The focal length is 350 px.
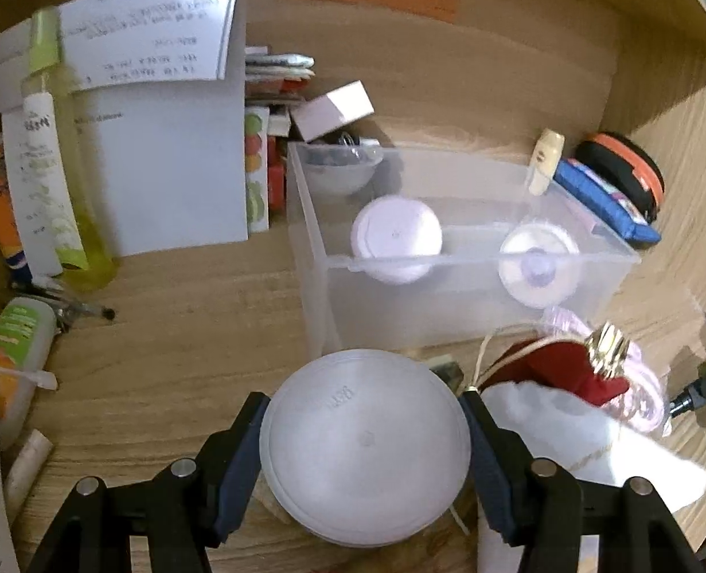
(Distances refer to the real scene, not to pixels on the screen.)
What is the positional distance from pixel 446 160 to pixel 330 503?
0.953ft

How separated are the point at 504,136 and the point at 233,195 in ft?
1.241

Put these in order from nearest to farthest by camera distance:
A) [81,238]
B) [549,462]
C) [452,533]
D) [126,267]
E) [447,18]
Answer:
[549,462]
[452,533]
[81,238]
[126,267]
[447,18]

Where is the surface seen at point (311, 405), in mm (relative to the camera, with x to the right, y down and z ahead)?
(-13, 36, 104)

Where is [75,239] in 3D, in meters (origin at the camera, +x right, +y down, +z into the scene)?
(-0.199, -0.037, 0.194)

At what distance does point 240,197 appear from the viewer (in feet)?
0.874

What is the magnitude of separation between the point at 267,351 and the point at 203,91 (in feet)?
0.595

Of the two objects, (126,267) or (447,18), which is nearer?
(126,267)

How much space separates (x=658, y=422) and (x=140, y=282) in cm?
38.8

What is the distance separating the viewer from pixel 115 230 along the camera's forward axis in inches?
9.56

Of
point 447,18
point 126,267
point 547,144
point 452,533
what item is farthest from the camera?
point 547,144

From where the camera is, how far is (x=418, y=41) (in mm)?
325

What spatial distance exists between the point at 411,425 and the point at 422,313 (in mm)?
99

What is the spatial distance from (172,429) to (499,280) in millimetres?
196

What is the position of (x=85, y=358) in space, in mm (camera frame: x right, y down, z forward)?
(-175, 44, 178)

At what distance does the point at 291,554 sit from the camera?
0.389ft

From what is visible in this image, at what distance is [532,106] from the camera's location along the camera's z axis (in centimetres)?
40.8

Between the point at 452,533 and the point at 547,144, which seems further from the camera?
the point at 547,144

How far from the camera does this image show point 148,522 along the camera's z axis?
2.02 inches

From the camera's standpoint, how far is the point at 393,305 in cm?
18.0

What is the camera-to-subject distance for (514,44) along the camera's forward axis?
341 millimetres

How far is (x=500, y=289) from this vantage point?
0.638ft

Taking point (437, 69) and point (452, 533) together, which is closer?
point (452, 533)
